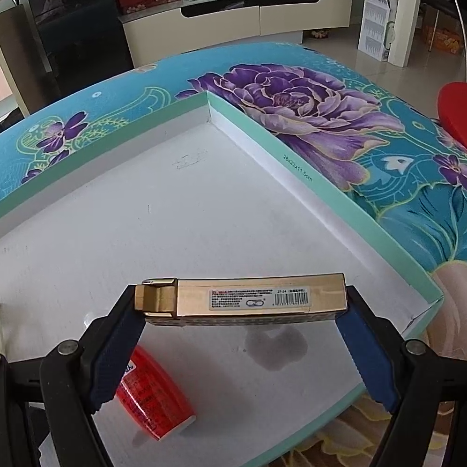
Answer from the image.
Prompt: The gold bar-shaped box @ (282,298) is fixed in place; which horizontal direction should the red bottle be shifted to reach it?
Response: right

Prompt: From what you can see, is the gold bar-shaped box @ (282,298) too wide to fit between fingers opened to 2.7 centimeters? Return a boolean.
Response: false

